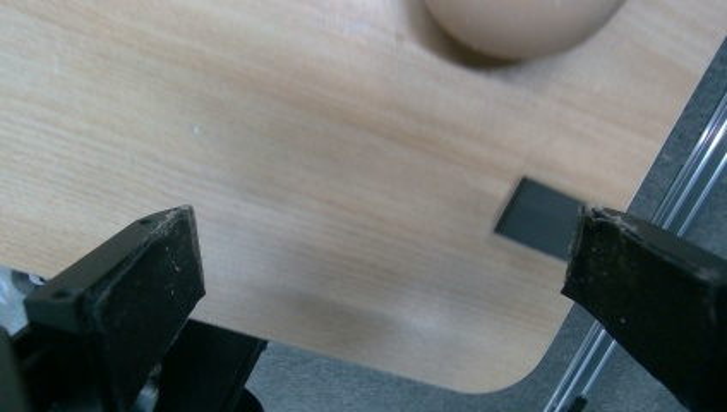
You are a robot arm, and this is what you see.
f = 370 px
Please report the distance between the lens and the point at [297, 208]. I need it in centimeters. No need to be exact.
roughly 12 centimeters
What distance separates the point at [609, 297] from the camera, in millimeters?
roughly 76 millimeters
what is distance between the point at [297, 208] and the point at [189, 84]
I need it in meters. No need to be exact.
roughly 0.05 meters
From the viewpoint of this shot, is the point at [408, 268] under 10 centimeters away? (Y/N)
N
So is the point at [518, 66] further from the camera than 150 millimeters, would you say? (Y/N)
N
